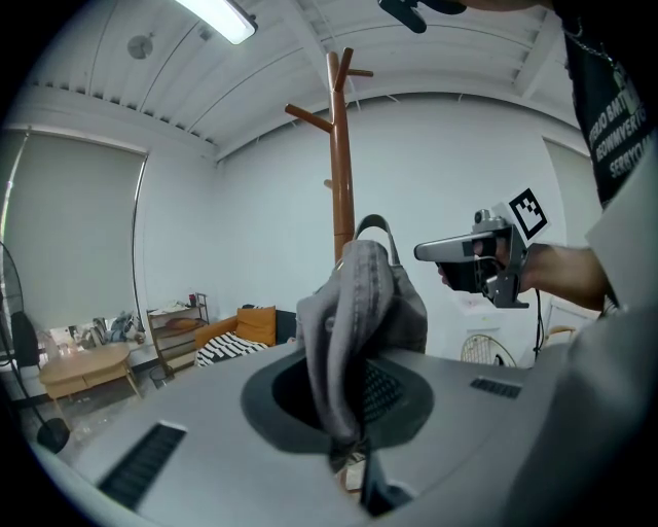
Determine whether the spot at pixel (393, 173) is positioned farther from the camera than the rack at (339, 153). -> yes
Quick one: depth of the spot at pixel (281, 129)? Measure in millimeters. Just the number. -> 1505
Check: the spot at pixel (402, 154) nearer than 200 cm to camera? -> yes
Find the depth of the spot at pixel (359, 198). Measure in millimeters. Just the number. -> 1229
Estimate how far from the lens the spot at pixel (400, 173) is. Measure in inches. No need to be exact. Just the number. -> 43
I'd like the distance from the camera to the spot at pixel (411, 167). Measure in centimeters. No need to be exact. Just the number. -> 107
